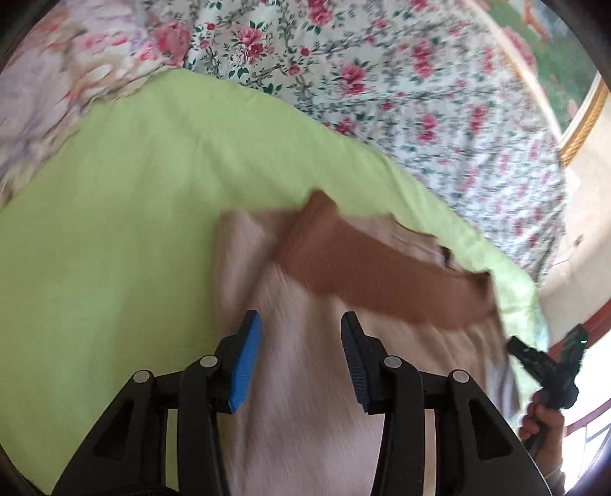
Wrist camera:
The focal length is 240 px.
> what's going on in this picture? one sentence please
a gripper with black fingers is held over a pinkish-beige garment with a brown band, lying on a green sheet with floral fabric behind it.
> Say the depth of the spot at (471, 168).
~0.330 metres
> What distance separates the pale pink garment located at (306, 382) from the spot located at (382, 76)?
~0.341 metres
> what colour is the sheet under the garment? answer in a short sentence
the sheet is light green.
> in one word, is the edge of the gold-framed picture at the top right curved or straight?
curved
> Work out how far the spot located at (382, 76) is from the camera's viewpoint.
~0.228 metres
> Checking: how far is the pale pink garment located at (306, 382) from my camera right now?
~0.127 metres
